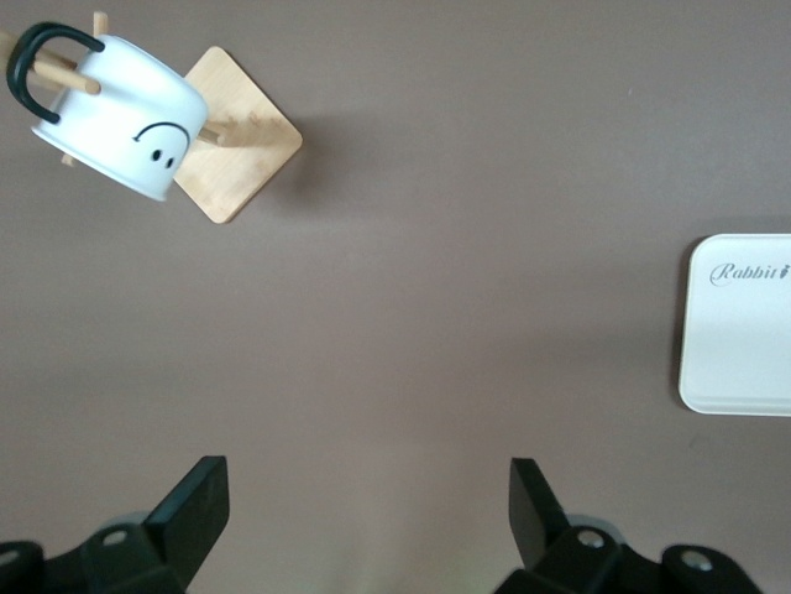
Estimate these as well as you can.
[request] Which side of the fingers is the handle near (40, 34) on, and how far over? Report lengths in centimetres.
[reply] Close to 21.5 cm to the left.
[request] How far ahead of your fingertips is the handle near (40, 34), counting only the way the gripper faces? Report lengths in centimetres.
[reply] 15.4 cm.
[request] How far is the handle near (40, 34) displaced vertically from the end effector's aim, in the end effector frame? Report lengths in centimetres.
[reply] Go 21.8 cm up.
[request] Find the distance between the cup near (132, 130) and the camera. Report lengths in centimetres.
[reply] It's 33.0 cm away.
[request] What move in the plane perpendicular to the gripper's axis makes the tool tip face the cup near (132, 130) head-on? Report lengths in centimetres.
[reply] About 17.5 cm to the left and 16.6 cm up.
